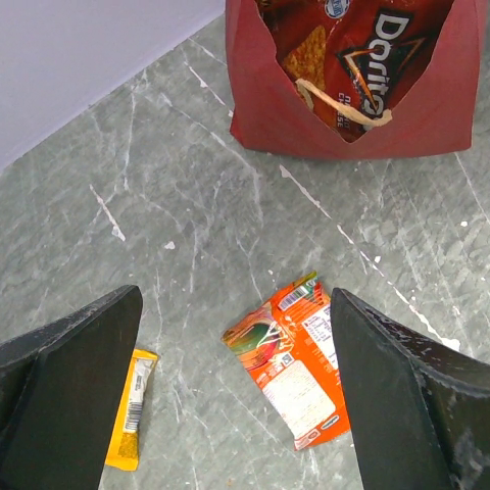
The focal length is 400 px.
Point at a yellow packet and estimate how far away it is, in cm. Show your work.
Pixel: (123, 456)
Edge pixels: (120, 469), (147, 352)
Apparent span = sqrt((147 - 120)**2 + (469 - 352)**2) = 120 px
True span ~ 12.9 cm
Depth = focal length * true span / apparent span = 400 * 12.9 / 120 = 43.0 cm
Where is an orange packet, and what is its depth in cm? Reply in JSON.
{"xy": [282, 342], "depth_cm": 43.3}
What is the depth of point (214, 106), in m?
0.577
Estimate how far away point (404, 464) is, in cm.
7.8
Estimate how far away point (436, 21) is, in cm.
39.4
